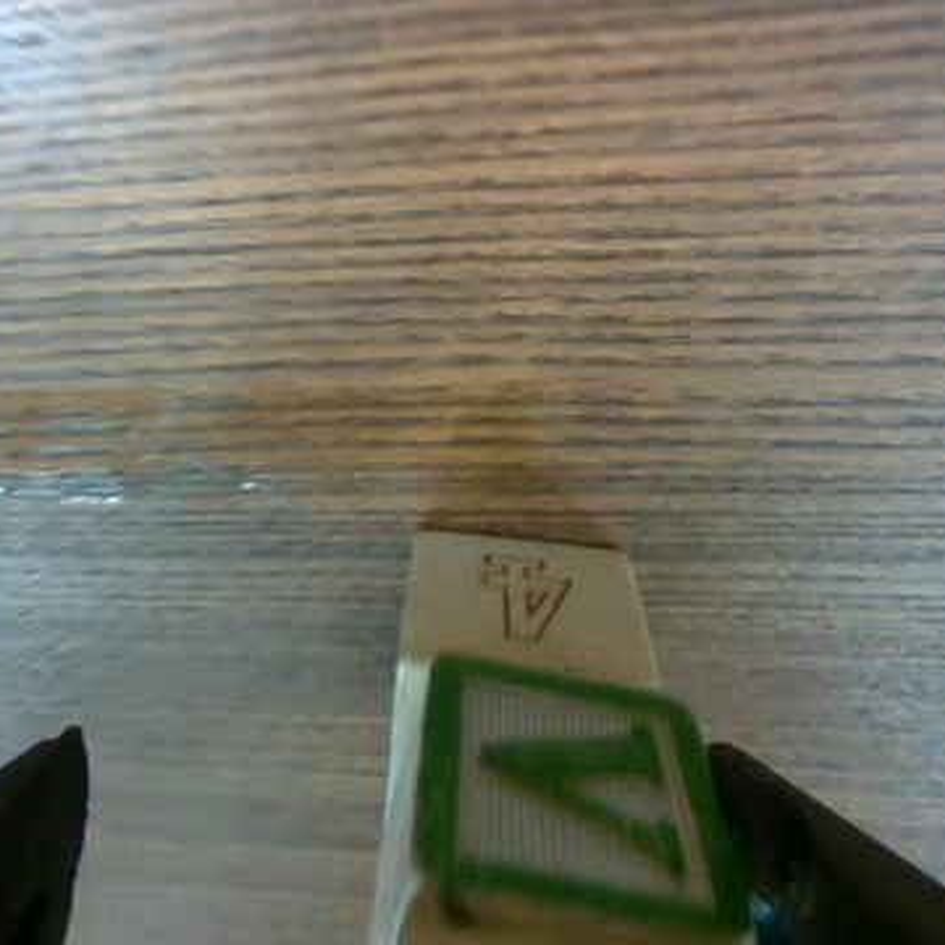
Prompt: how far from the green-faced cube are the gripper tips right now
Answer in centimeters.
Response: Approx. 2.4 cm

